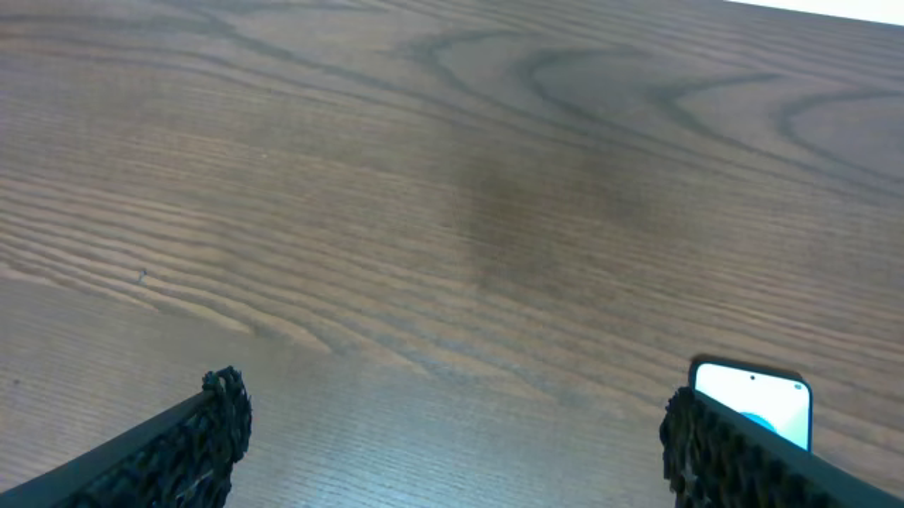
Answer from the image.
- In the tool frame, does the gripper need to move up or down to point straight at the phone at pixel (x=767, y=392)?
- Down
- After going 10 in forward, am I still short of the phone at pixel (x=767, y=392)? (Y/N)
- N
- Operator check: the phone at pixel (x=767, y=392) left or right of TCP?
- Right!
